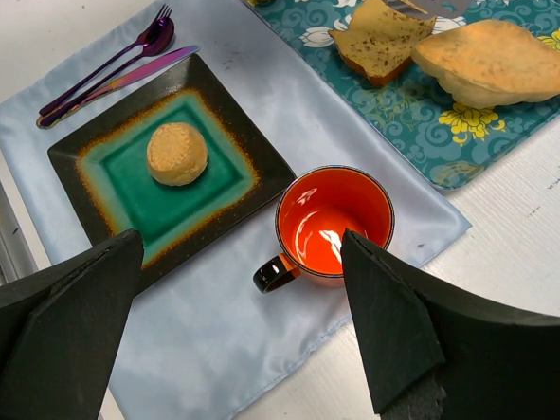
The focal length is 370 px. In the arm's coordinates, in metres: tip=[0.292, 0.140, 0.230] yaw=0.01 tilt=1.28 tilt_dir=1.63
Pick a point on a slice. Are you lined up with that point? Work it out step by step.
Slice: at (489, 63)
Where the gripper would land, going straight down: (283, 303)
Offset right in the picture ≈ 0.199 m
Offset up in the picture ≈ 0.204 m
Picture right, in the arm's axes = (cos(yaw), sin(yaw)) = (cos(0.01), sin(0.01)) = (1.000, 0.010)
Picture up, in the arm's axes = (-sin(yaw), cos(yaw)) = (-0.010, 1.000)
Move = offset right * picture right + offset up * picture up = 0.199 * (1.000, 0.010) + 0.204 * (-0.010, 1.000) = (0.197, 0.206) m
Target = tip + move = (0.292, 0.140) + (0.197, 0.206) = (0.489, 0.346) m
Length of the move = sqrt(0.197^2 + 0.206^2) = 0.285 m
Lined up (within 0.02 m)? 0.285 >= 0.02, so no
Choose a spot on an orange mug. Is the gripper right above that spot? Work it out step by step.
Orange mug: at (334, 199)
Where the gripper would land, going straight down: (283, 303)
Offset right in the picture ≈ 0.051 m
Offset up in the picture ≈ 0.088 m
Picture right, in the arm's axes = (cos(yaw), sin(yaw)) = (cos(0.01), sin(0.01)) = (1.000, 0.010)
Picture up, in the arm's axes = (-sin(yaw), cos(yaw)) = (-0.010, 1.000)
Move = offset right * picture right + offset up * picture up = 0.051 * (1.000, 0.010) + 0.088 * (-0.010, 1.000) = (0.050, 0.089) m
Target = tip + move = (0.292, 0.140) + (0.050, 0.089) = (0.342, 0.229) m
Length of the move = sqrt(0.050^2 + 0.089^2) = 0.102 m
Lined up (within 0.02 m)? 0.102 >= 0.02, so no
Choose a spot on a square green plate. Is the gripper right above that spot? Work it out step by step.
Square green plate: at (99, 164)
Where the gripper would land, going straight down: (283, 303)
Offset right in the picture ≈ -0.204 m
Offset up in the picture ≈ 0.153 m
Picture right, in the arm's axes = (cos(yaw), sin(yaw)) = (cos(0.01), sin(0.01)) = (1.000, 0.010)
Picture up, in the arm's axes = (-sin(yaw), cos(yaw)) = (-0.010, 1.000)
Move = offset right * picture right + offset up * picture up = -0.204 * (1.000, 0.010) + 0.153 * (-0.010, 1.000) = (-0.206, 0.151) m
Target = tip + move = (0.292, 0.140) + (-0.206, 0.151) = (0.086, 0.291) m
Length of the move = sqrt((-0.206)^2 + 0.151^2) = 0.255 m
Lined up (within 0.02 m)? 0.255 >= 0.02, so no
